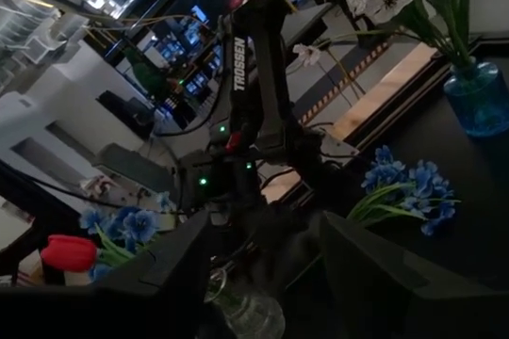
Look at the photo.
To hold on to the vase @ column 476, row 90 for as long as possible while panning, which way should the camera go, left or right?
Right.
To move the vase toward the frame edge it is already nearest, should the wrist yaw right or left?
Left.
